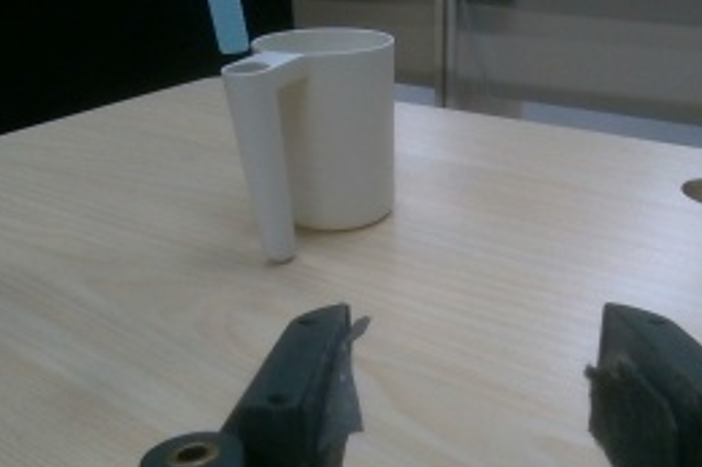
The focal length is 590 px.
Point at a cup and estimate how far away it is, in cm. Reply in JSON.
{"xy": [311, 85], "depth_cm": 28.3}
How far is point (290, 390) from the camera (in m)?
0.074
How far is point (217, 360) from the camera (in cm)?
24.4
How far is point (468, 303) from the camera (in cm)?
27.5
